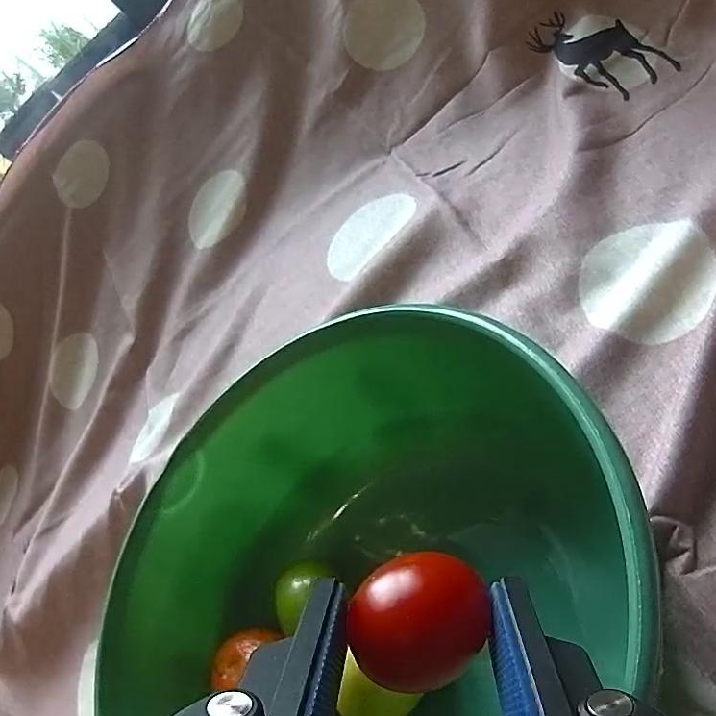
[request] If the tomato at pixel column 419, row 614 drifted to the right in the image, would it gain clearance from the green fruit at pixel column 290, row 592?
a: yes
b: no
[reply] a
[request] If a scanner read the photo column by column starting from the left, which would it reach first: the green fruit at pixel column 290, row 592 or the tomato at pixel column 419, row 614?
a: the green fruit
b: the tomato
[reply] a
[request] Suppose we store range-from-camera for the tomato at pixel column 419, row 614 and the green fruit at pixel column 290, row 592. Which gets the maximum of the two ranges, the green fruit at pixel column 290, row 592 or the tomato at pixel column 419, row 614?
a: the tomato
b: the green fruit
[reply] b
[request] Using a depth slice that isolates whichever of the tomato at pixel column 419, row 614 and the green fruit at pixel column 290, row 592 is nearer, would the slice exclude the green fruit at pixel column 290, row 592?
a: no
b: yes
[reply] b
